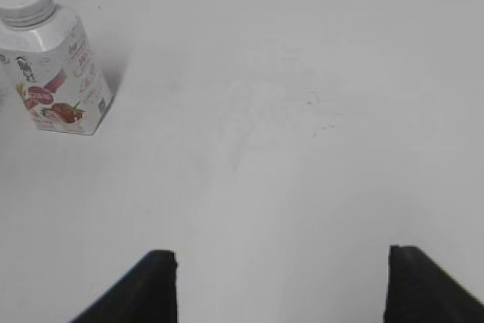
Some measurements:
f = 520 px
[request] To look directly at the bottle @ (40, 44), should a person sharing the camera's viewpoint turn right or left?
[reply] left
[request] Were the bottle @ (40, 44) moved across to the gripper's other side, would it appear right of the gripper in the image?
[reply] yes
